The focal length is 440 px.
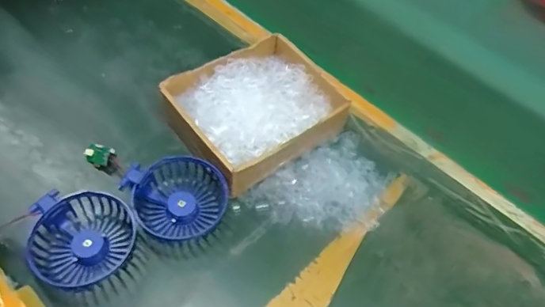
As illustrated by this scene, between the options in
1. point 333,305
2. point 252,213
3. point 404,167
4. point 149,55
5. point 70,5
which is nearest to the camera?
point 333,305

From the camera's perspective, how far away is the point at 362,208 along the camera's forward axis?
461 mm

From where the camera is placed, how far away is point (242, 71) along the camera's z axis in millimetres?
499

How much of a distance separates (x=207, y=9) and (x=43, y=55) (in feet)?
0.755

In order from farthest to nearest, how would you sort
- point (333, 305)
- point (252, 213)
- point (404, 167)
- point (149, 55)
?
point (149, 55)
point (404, 167)
point (252, 213)
point (333, 305)

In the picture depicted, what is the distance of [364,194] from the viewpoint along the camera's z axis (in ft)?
1.539

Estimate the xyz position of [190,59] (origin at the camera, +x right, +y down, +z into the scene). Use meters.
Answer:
(-0.102, -0.117, 0.552)

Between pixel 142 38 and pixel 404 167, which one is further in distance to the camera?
pixel 142 38

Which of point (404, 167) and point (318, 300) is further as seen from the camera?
point (404, 167)

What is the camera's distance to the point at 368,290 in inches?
16.54

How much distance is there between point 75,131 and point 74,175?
56mm

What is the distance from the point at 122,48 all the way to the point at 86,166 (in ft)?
0.584

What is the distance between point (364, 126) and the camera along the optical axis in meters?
0.523

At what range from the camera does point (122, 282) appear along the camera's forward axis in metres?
0.407

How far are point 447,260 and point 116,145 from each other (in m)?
0.369

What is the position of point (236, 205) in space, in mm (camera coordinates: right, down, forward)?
(-37, 53, 455)

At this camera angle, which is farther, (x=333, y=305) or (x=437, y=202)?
(x=437, y=202)

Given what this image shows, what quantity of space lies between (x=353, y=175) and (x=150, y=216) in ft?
0.706

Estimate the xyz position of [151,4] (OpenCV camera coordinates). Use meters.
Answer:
(-0.164, -0.202, 0.600)

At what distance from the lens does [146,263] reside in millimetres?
423

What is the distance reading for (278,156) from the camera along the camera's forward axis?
0.462 metres

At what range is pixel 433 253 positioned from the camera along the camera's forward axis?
441mm
